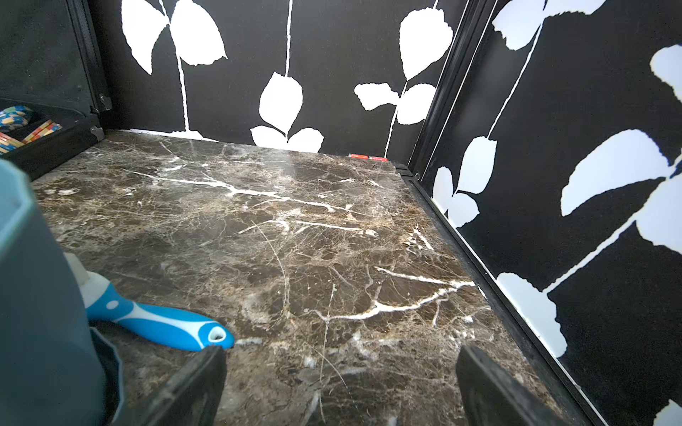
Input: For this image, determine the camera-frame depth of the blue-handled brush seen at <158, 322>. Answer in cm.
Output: 16.7
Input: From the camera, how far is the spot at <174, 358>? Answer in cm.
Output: 16.4
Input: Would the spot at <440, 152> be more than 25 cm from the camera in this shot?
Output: Yes.
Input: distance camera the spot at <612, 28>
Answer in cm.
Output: 24.0
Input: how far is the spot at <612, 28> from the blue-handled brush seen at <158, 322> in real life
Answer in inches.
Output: 18.8
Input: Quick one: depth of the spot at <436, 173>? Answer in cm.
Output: 49.6
